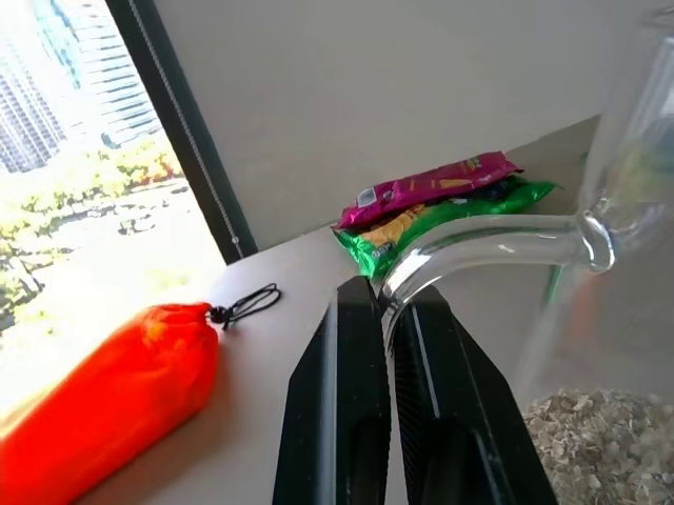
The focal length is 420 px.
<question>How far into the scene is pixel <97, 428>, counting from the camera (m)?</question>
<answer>Around 0.260 meters</answer>
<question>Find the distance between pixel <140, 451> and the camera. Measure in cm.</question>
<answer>Around 26.9 centimeters</answer>
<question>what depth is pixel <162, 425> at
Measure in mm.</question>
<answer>Around 271 millimeters</answer>
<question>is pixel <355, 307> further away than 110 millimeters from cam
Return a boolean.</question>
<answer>False</answer>
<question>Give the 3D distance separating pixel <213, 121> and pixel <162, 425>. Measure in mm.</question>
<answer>Around 481 millimeters</answer>
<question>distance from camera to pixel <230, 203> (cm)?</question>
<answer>Around 66.8 centimeters</answer>
